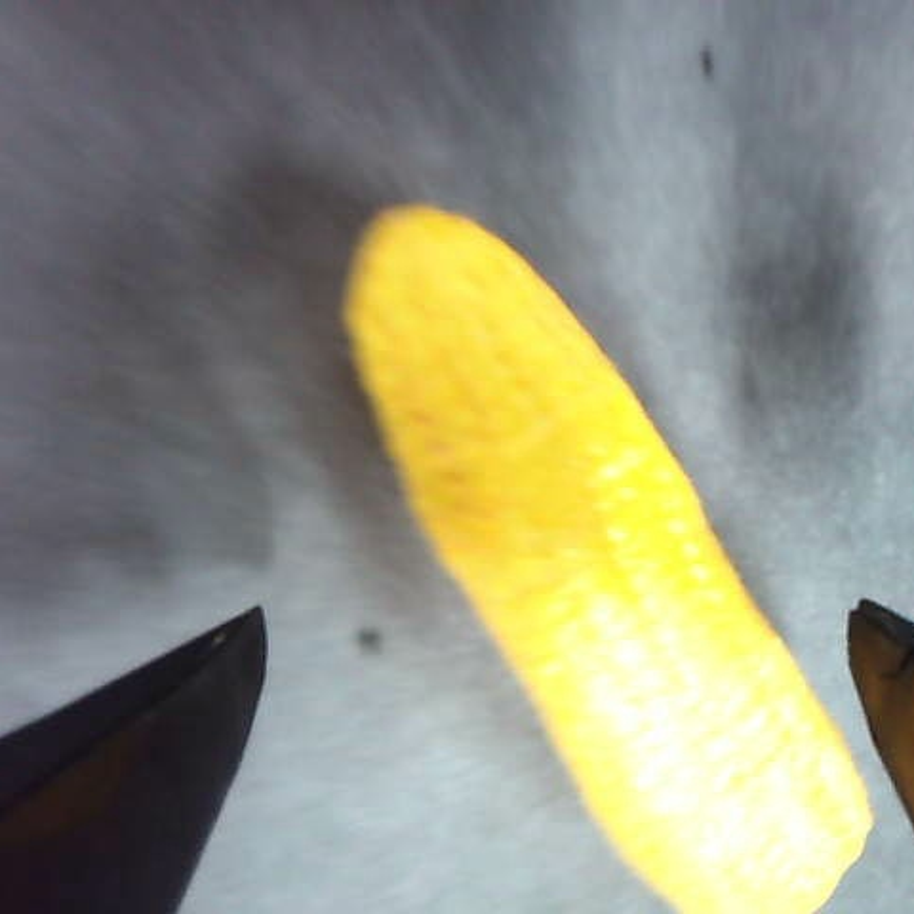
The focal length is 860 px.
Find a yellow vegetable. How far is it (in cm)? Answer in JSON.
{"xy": [553, 499], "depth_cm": 11.8}
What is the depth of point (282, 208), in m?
0.140
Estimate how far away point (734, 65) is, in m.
0.160
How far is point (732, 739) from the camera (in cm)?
12.8
